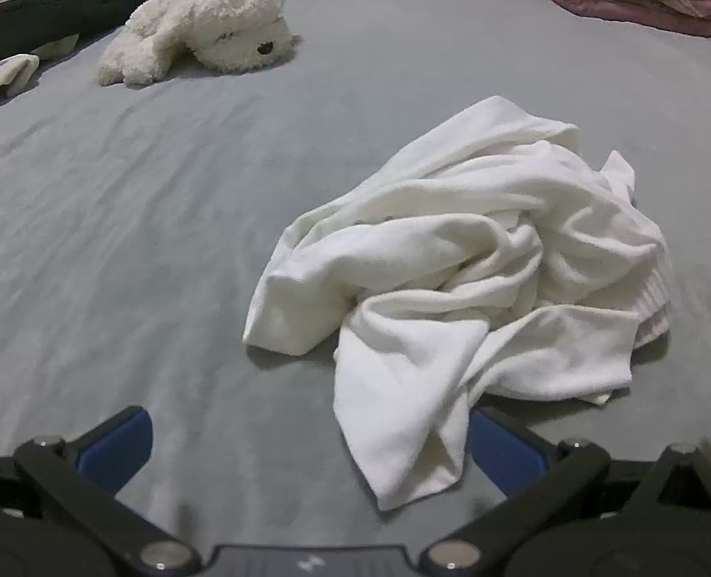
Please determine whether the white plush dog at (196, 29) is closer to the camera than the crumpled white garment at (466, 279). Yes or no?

No.

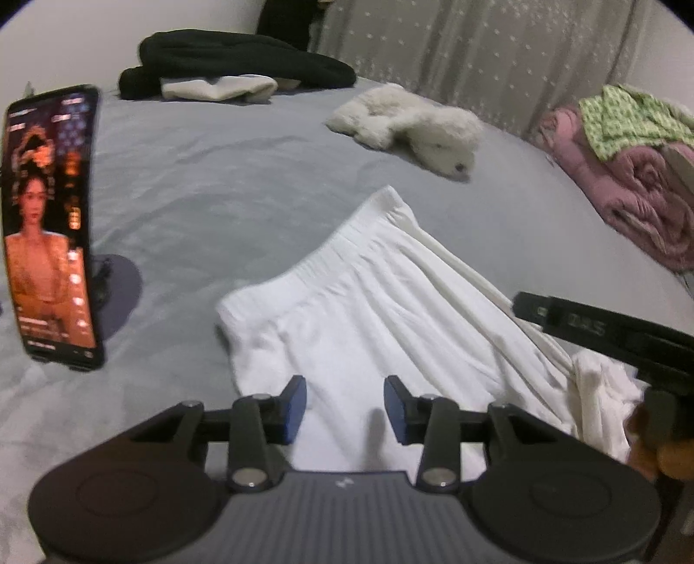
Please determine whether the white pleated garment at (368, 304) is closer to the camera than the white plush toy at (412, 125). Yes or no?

Yes.

